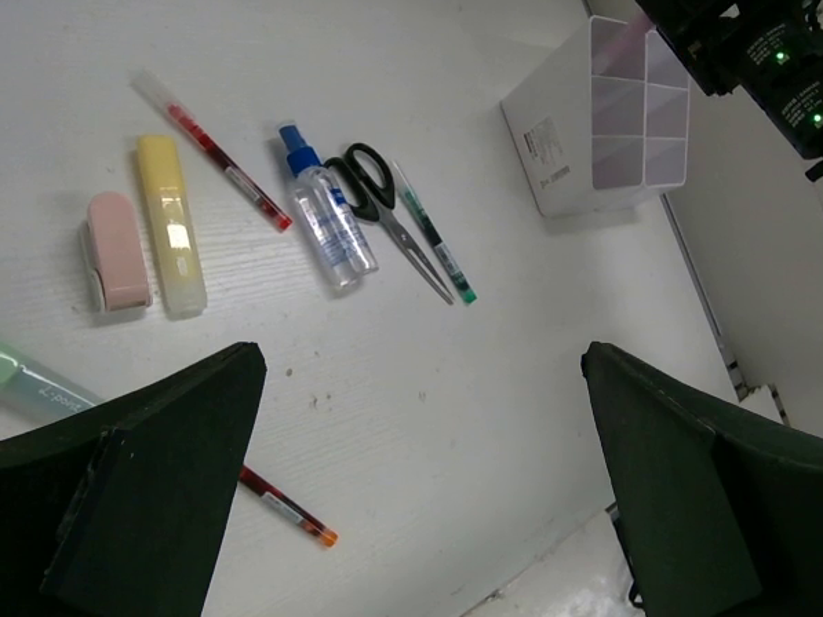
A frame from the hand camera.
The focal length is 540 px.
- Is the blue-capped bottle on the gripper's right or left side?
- left
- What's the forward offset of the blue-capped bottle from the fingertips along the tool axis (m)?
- about 0.208 metres
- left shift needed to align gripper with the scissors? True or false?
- true
